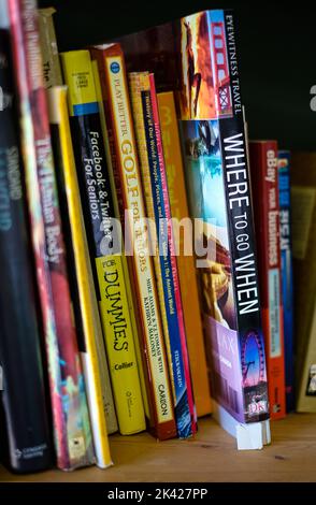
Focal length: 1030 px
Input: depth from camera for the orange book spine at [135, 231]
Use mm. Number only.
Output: 669
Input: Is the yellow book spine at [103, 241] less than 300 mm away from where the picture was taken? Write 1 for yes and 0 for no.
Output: 0
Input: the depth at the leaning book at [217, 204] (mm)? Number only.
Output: 671
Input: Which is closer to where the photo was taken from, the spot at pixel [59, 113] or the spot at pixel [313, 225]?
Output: spot at pixel [59, 113]
